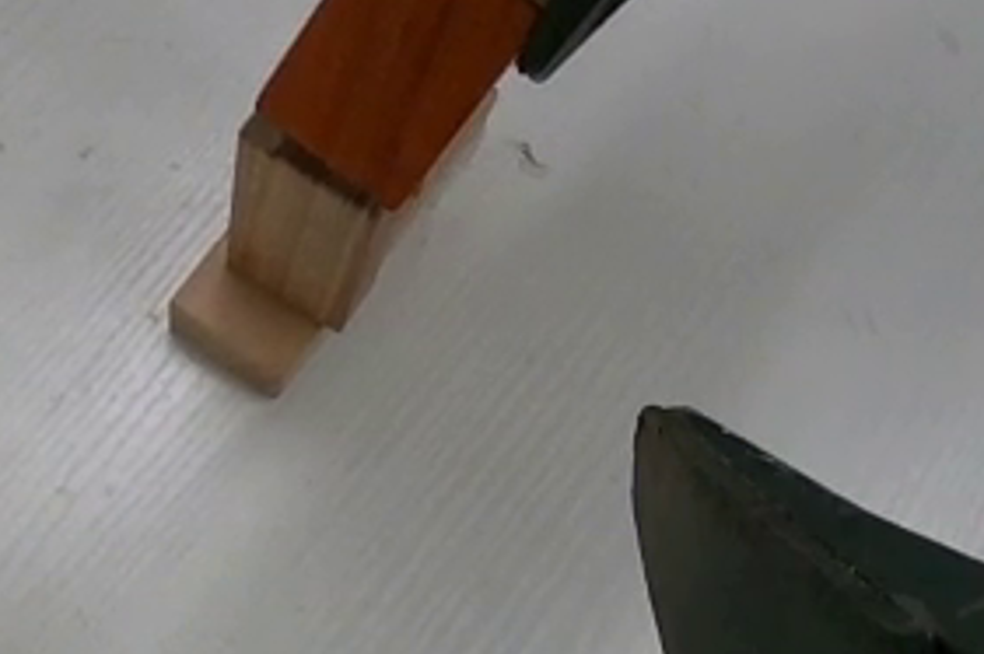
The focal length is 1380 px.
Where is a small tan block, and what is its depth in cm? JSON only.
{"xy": [232, 323], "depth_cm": 29.1}
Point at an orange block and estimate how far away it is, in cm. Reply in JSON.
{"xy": [425, 15], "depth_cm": 20.9}
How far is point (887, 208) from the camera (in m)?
0.33
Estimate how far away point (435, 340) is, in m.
0.31
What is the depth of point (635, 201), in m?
0.33
